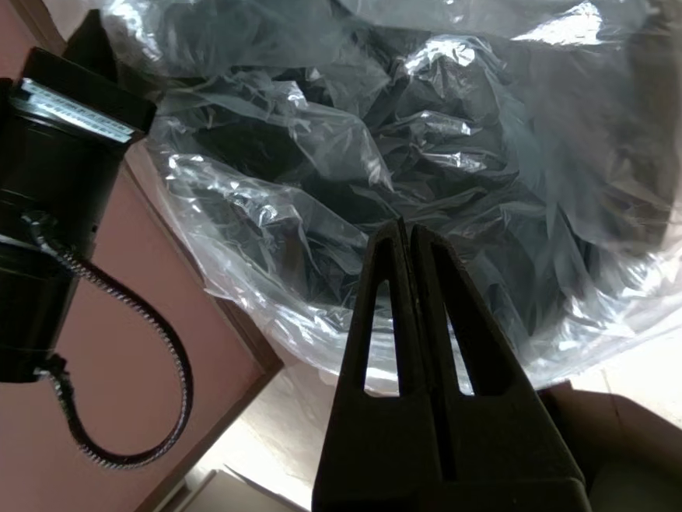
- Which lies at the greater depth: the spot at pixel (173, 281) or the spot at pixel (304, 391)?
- The spot at pixel (304, 391)
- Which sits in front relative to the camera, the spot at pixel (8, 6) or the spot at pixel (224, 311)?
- The spot at pixel (8, 6)
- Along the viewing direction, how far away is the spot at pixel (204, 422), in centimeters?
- Approx. 86.4 centimetres
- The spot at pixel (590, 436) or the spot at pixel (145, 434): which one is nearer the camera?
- The spot at pixel (590, 436)
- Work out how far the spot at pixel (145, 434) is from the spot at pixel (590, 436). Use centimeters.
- Approx. 64.8 centimetres
